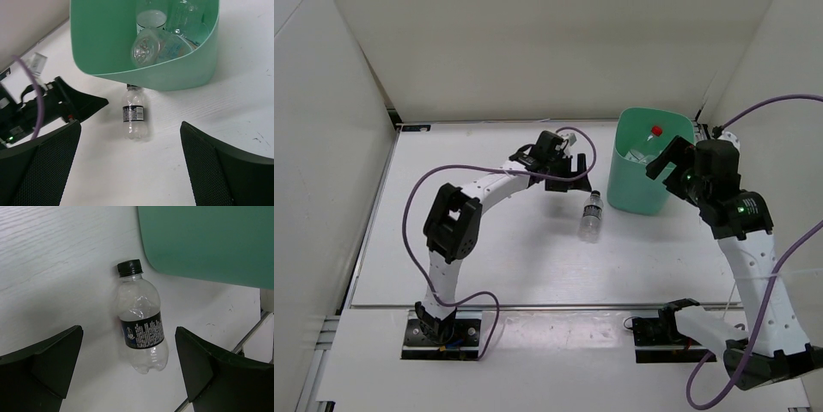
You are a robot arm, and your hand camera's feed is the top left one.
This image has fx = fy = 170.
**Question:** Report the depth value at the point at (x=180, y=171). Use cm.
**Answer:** approx. 42.2 cm

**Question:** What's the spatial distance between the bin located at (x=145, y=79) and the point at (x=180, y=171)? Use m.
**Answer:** approx. 0.280 m

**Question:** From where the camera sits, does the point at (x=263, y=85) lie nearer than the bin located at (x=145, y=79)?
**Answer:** nope

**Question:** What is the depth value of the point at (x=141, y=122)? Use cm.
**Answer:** approx. 43.9 cm

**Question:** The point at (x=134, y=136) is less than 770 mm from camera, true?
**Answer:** yep

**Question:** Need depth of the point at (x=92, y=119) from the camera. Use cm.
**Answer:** approx. 55.8 cm

